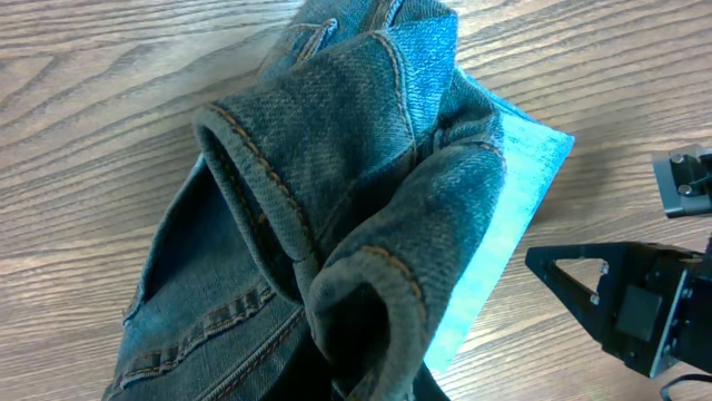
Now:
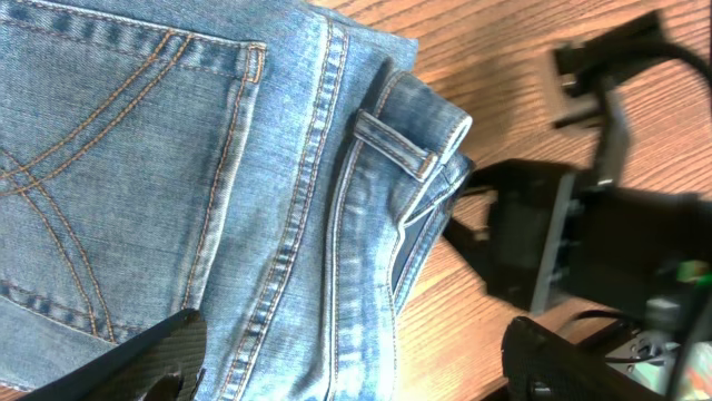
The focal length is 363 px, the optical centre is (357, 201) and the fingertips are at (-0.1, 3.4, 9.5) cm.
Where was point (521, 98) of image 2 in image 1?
[639, 181]
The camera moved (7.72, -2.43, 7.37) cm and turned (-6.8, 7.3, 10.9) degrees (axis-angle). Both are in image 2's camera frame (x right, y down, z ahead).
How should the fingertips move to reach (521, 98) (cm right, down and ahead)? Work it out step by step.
Match in image 1: (639, 181)
Lens distortion: too large to triangulate
Depth by eye ≈ 26.4 cm
Right of the camera = (x - centre x) * depth / focal length = (521 - 357) * 26.4 / 363 = 11.9 cm
Down from the camera = (y - centre y) * depth / focal length = (98 - 201) * 26.4 / 363 = -7.5 cm
Offset = (right, down, depth) - fingertips = (11.9, -7.5, 26.4) - (-0.1, 3.4, 9.5) = (12.0, -10.9, 16.9) cm
Would closing now pinch that exact spot? no
